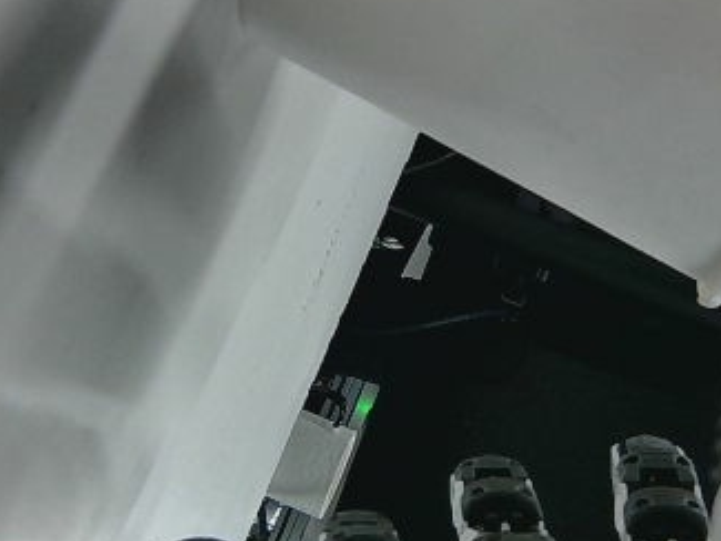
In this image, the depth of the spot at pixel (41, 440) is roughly 0.185m.
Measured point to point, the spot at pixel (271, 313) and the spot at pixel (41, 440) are 0.170m apart.
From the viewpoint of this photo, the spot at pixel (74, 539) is 0.229m away.
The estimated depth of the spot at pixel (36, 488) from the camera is 0.192m.
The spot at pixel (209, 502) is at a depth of 0.376m.
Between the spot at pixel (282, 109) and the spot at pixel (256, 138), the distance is 0.019m.
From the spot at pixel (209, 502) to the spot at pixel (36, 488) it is 0.189m.
